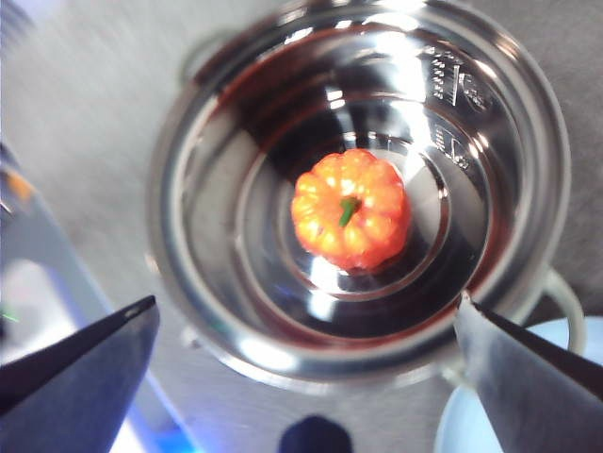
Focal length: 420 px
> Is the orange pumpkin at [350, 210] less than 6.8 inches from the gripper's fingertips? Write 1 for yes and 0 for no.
1
